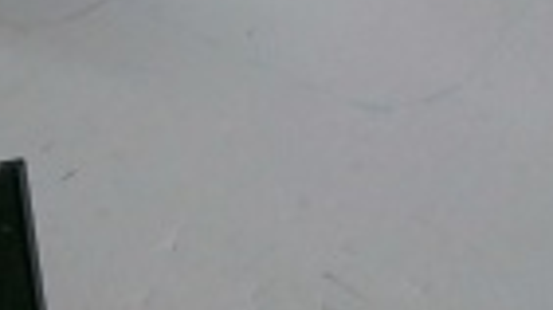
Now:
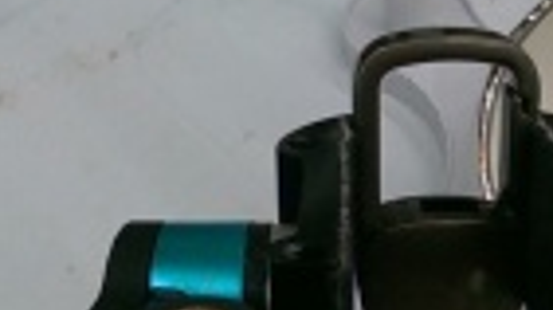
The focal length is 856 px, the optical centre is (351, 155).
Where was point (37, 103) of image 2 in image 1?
out of view
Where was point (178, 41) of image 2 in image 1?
out of view
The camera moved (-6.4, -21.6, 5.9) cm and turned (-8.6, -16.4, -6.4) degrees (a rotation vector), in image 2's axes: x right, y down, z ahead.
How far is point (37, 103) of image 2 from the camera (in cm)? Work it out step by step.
Match in image 1: out of view, so can't triangulate
Estimated depth ≈ 37.8 cm
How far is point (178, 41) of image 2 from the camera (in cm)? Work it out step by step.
Match in image 1: out of view, so can't triangulate
Estimated depth ≈ 39.5 cm
